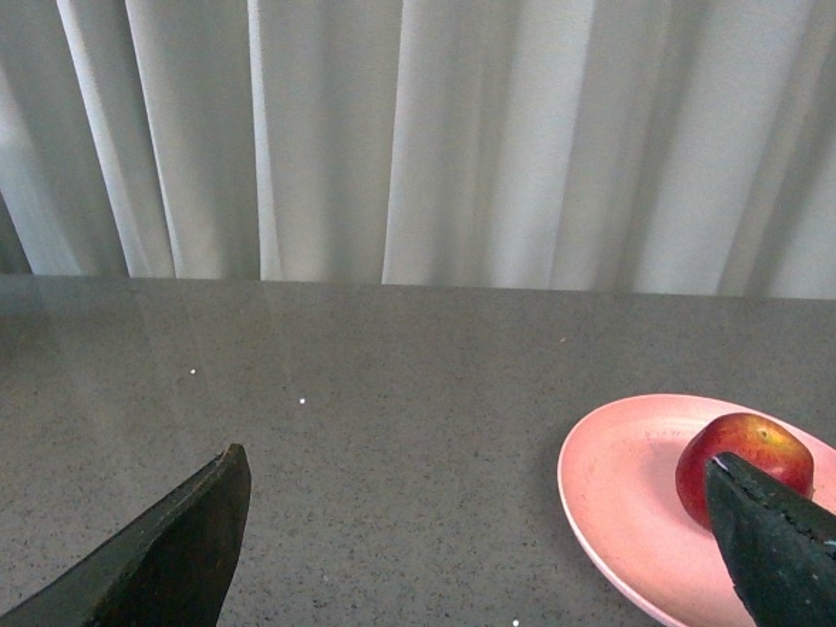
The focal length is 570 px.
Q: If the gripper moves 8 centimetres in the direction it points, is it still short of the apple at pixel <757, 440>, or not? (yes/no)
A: Yes.
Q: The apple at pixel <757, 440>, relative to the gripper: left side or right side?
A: Right.
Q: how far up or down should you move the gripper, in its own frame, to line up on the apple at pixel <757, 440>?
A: Down: 15.9 centimetres.
